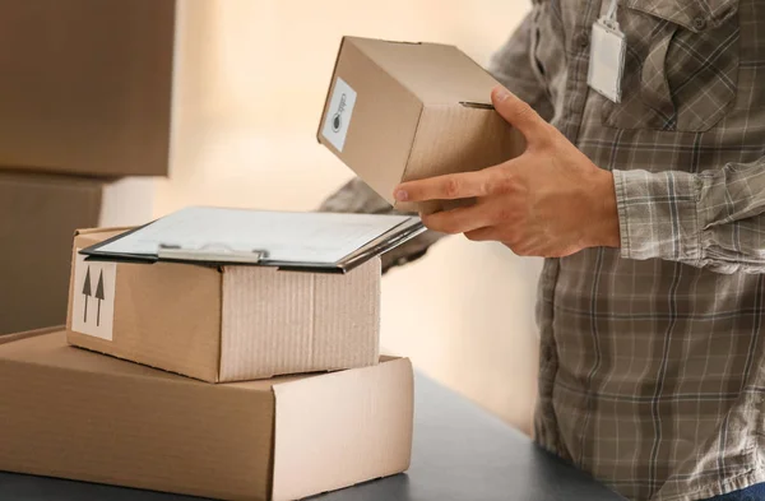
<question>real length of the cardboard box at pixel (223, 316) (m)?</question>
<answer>Judging from the image, the cardboard box at pixel (223, 316) is about 0.26 m long.</answer>
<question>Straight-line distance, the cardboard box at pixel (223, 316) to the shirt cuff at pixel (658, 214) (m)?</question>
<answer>The estimated distance from the shirt cuff at pixel (658, 214) to the cardboard box at pixel (223, 316) is 0.45 m.</answer>
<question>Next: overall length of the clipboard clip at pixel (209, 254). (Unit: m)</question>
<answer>The real-world length of the clipboard clip at pixel (209, 254) comes to approximately 0.09 m.</answer>
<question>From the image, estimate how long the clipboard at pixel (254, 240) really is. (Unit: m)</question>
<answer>Based on the photo, the length of the clipboard at pixel (254, 240) is estimated at 0.30 m.</answer>
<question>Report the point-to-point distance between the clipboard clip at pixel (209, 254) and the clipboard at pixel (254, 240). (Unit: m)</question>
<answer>Straight-line distance, the clipboard clip at pixel (209, 254) to the clipboard at pixel (254, 240): 0.07 m.</answer>
